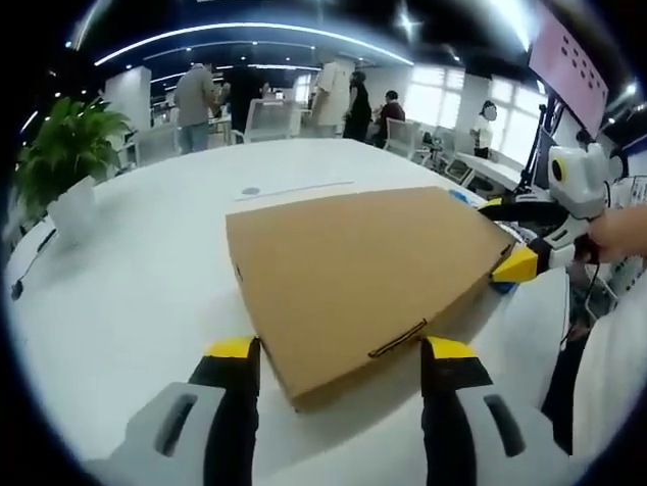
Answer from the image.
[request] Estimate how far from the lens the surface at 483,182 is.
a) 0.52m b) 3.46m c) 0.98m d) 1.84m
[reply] d
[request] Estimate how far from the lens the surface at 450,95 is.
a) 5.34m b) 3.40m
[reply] b
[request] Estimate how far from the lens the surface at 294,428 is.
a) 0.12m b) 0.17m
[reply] a
